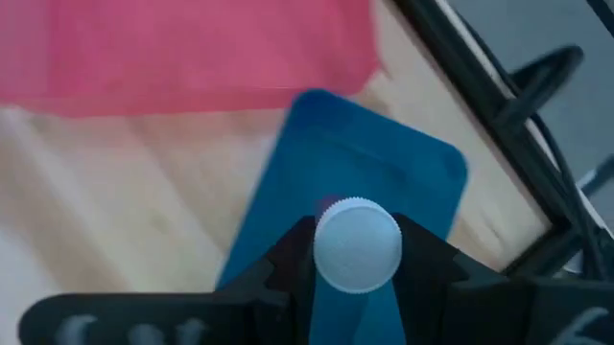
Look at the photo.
So how far away from us is the white cap in this picture? (Unit: centimeters)
8.3 centimeters.
How wide should I open the fingers to get around the white cap? (Unit: centimeters)
2.3 centimeters.
